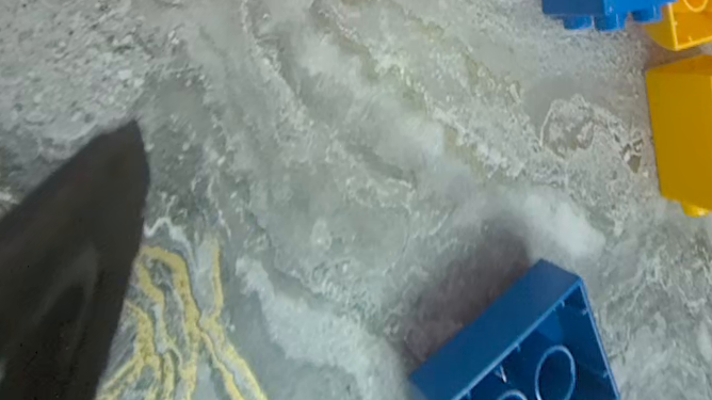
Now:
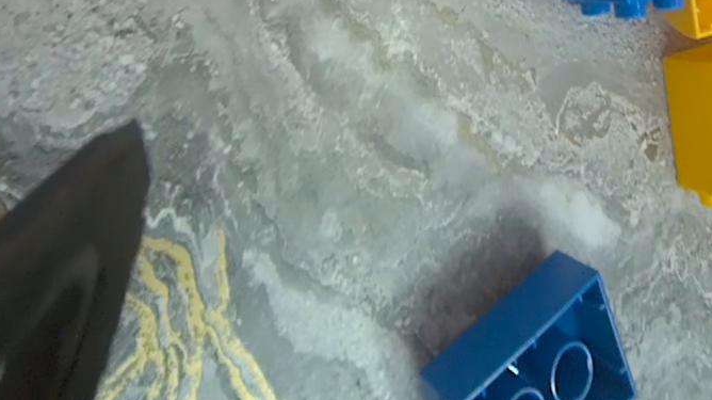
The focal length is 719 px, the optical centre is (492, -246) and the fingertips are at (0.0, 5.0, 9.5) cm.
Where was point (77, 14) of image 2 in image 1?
[78, 31]
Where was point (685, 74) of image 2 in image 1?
[665, 85]
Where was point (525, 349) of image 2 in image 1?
[509, 352]
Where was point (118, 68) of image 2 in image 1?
[117, 83]
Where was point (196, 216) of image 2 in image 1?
[191, 225]
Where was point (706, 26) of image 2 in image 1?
[684, 38]
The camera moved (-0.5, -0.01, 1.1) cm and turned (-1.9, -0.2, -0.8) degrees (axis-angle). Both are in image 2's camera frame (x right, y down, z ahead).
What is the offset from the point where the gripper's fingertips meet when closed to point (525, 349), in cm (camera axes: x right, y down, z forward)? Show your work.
In image 1: (509, 352)
Lens distortion: small
Corrected for the turn = (509, 352) rotated by (1.9, 0.2, 0.8) degrees = (503, 313)
Shift in y = 313 - 349 = -36 px
Pixels from centre = 313 - (-246) = 559 px
Depth = (focal length * move down - pixels from centre * move ahead) / shift = (719 * (-0.01) - 559 * 1.1) / (-36) = (-7.19 - 614.9) / (-36) = -622.09 / (-36) = 17.3 cm
Right of the camera ~ 0.8 cm
Down from the camera ~ 13.4 cm
From the fingertips = (right, down, depth) - fingertips = (0.8, 13.4, 17.3) - (0.0, 5.0, 9.5) = (0.8, 8.4, 7.8) cm
Between the fingers? no
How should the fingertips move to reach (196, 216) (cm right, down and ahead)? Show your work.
In image 1: (191, 225)
Lens distortion: small
Corrected for the turn = (191, 225) rotated by (1.9, 0.2, 0.8) degrees = (194, 187)
Shift in y = 187 - 216 = -29 px
Pixels from centre = 187 - (-246) = 433 px
Depth = (focal length * move down - pixels from centre * move ahead) / shift = (719 * (-0.01) - 433 * 1.1) / (-29) = (-7.19 - 476.3) / (-29) = -483.49 / (-29) = 16.7 cm
Right of the camera ~ -6.9 cm
Down from the camera ~ 10.1 cm
From the fingertips = (right, down, depth) - fingertips = (-6.9, 10.1, 16.7) - (0.0, 5.0, 9.5) = (-6.9, 5.1, 7.2) cm
Between the fingers? no
